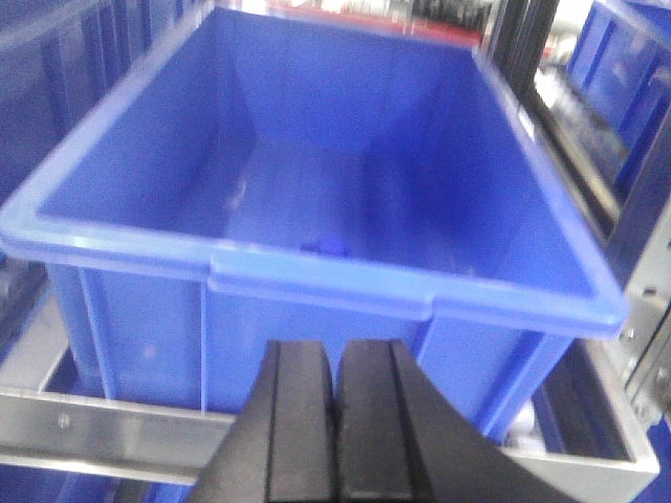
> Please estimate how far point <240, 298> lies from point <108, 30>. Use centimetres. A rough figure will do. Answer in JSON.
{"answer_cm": 51}
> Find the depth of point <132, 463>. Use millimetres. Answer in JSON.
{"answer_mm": 366}
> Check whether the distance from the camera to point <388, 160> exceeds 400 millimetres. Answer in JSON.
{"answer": true}
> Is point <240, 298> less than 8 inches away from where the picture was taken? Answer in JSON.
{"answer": false}
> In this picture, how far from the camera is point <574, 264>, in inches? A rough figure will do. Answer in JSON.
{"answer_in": 13}
